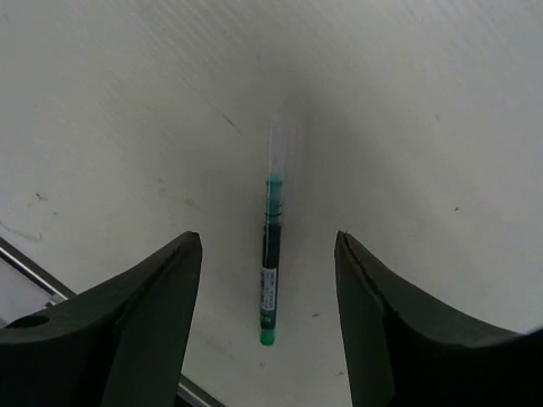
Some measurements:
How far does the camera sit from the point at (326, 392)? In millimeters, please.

300

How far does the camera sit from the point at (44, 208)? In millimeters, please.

257

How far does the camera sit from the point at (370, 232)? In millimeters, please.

237

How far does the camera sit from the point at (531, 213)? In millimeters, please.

220

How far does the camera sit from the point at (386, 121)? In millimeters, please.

208

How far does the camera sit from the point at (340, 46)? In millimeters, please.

195

